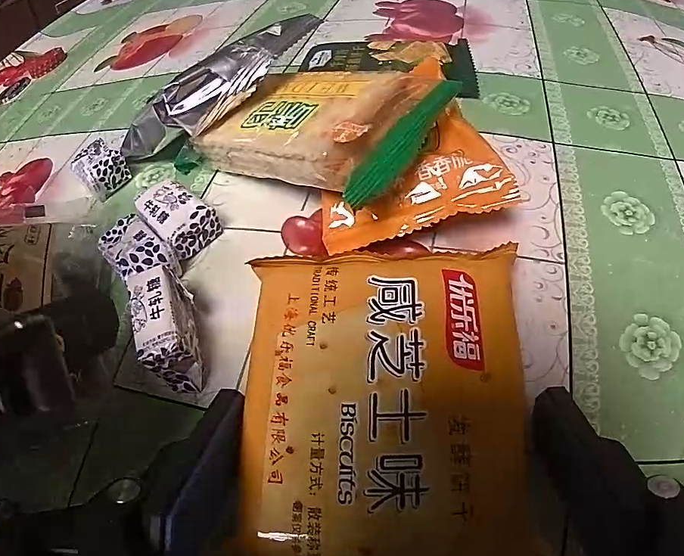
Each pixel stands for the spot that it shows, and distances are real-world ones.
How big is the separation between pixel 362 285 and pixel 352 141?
0.043 metres

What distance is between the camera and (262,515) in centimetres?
9.0

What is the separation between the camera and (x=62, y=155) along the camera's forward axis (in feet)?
0.748

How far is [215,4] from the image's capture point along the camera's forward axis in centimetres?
34.3

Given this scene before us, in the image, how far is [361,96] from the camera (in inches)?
5.66

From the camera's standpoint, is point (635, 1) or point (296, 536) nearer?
point (296, 536)

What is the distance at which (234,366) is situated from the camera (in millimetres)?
136

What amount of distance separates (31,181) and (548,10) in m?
0.356

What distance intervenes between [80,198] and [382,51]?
0.558ft

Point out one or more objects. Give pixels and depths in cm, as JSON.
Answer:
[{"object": "silver foil pack", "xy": [212, 85], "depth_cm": 16.2}, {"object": "small orange packet", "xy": [431, 191], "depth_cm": 14.4}, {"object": "green-ended cracker pack", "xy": [318, 123], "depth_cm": 14.3}, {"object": "large orange biscuit pack", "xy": [386, 418], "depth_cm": 10.0}, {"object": "table", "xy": [681, 146], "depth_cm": 17.2}]

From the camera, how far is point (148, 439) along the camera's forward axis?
0.411 ft

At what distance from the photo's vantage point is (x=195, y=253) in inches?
6.42

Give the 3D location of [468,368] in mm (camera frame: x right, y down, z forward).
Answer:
(30, 21, 106)

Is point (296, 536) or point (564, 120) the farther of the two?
point (564, 120)

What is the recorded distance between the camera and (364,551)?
0.276ft

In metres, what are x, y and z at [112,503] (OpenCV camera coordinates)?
(-0.043, 0.041, 0.071)

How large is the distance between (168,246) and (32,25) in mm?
1468

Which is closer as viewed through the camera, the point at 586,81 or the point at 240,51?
the point at 240,51
